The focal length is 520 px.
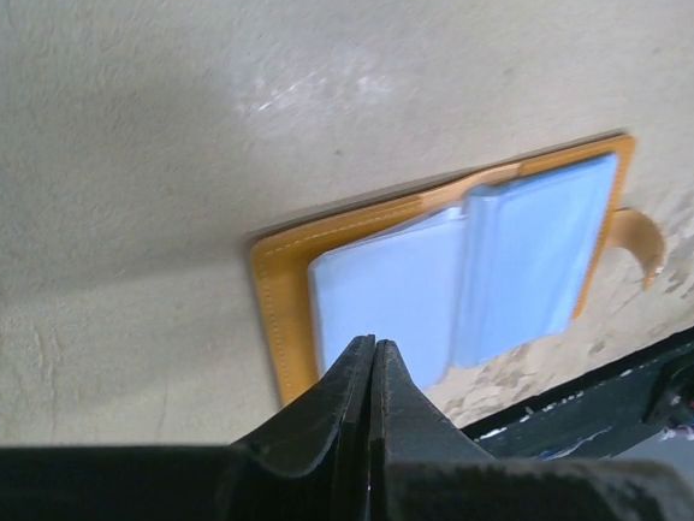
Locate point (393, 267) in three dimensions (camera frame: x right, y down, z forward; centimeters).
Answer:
(1.7, 0.3, 17.8)

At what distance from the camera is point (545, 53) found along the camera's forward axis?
0.162m

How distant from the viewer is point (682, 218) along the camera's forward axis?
10.12 inches

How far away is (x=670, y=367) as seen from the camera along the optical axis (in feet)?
1.177

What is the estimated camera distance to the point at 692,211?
257 millimetres

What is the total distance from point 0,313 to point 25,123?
0.177 feet

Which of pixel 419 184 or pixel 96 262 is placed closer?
pixel 96 262

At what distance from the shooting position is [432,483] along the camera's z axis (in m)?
0.031

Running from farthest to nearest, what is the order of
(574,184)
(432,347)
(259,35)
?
(432,347), (574,184), (259,35)

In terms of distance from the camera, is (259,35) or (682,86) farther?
(682,86)

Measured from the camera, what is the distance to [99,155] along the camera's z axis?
0.130 metres

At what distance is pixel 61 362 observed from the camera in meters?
0.160

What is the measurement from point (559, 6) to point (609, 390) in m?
0.280

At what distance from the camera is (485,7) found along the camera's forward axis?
14.5 cm

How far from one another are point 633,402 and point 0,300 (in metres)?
0.397

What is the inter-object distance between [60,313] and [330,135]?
0.294ft

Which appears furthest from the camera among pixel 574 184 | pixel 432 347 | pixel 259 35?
pixel 432 347

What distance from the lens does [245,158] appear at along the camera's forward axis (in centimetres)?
14.4

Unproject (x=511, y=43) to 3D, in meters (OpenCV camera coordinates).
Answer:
(0.051, -0.067, 0.155)

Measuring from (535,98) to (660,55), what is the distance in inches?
2.33

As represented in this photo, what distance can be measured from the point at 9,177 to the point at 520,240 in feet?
0.524

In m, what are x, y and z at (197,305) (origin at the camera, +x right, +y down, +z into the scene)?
(-0.046, 0.014, 0.167)

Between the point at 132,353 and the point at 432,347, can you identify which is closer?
the point at 132,353
